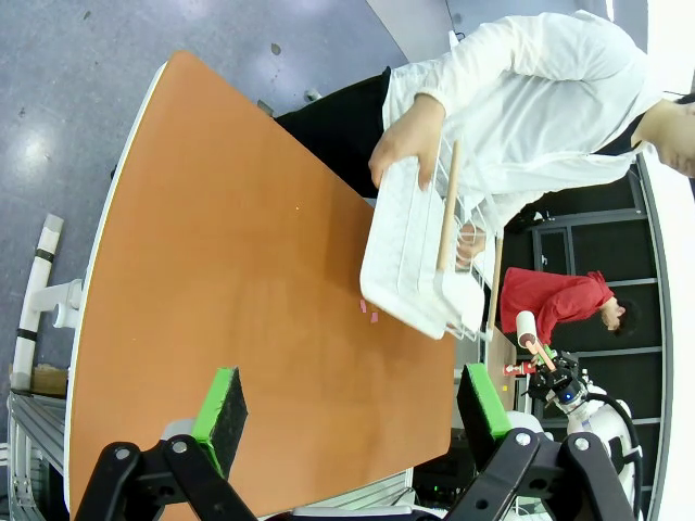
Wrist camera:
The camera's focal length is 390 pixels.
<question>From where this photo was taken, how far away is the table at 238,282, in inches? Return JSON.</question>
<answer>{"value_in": 19.9}</answer>
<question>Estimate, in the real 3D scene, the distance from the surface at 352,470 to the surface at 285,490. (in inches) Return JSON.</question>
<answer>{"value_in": 7.9}</answer>
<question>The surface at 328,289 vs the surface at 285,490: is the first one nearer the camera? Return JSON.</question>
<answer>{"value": false}</answer>
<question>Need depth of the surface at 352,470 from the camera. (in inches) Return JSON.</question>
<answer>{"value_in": 27.1}</answer>
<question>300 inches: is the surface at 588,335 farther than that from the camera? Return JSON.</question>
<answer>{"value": false}</answer>
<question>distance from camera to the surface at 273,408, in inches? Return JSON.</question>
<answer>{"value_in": 21.0}</answer>
